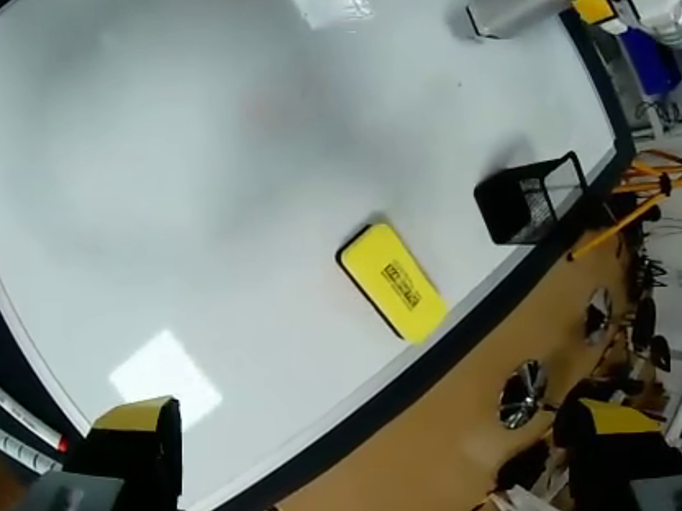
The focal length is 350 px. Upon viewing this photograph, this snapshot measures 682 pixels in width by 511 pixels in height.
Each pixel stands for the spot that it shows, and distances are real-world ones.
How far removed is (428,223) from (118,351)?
0.308 meters

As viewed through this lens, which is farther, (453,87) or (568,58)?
(568,58)

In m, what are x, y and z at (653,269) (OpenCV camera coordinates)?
(2.443, 0.109, 1.894)

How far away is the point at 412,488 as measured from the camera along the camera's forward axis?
125.2 cm

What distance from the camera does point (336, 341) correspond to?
301 millimetres

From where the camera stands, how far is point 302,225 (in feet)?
0.948

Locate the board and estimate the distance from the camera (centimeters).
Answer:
(254, 102), 27.2 centimeters

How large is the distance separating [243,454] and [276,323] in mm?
131

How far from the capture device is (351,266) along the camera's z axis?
10.95 inches

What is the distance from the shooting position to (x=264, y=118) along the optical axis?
0.275m

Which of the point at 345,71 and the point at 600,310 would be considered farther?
the point at 600,310

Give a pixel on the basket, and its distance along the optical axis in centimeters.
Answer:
[530,200], 29.7 centimeters

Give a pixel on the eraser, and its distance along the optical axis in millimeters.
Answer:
[392, 282], 289 millimeters

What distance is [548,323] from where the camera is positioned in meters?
1.523

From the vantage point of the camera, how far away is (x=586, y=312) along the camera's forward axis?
166.2cm

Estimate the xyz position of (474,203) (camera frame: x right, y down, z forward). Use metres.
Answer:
(0.143, -0.056, 0.351)

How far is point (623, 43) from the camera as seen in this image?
101.6 centimetres

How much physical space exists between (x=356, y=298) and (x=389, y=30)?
0.283m

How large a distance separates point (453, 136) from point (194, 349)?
0.325 m

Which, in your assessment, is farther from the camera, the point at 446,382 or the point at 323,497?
the point at 446,382
